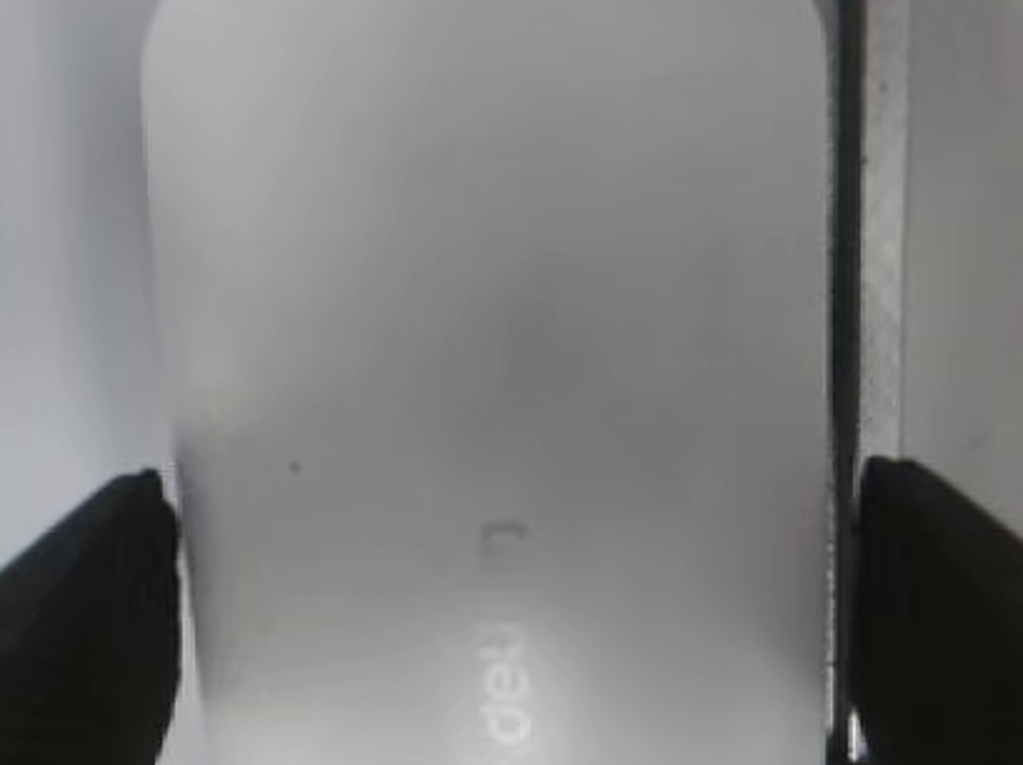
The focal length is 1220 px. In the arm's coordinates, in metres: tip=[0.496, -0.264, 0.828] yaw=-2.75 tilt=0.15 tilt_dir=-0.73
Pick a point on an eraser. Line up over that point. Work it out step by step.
Eraser: at (493, 388)
Going straight down, the gripper lands at: (509, 540)
Offset right in the picture ≈ -0.002 m
Offset up in the picture ≈ 0.015 m
Picture right, in the arm's axes = (cos(yaw), sin(yaw)) = (cos(-2.75), sin(-2.75)) = (-0.924, -0.382)
Picture up, in the arm's axes = (-sin(yaw), cos(yaw)) = (0.382, -0.924)
Move = offset right × picture right + offset up × picture up = -0.002 × (-0.924, -0.382) + 0.015 × (0.382, -0.924) = (0.008, -0.013) m
New position = tip + move = (0.496, -0.264) + (0.008, -0.013) = (0.504, -0.277) m
Length of the move = √(0.008² + (-0.013)²) = 0.015 m
Lined up already (within 0.02 m)? 0.015 < 0.02, so yes
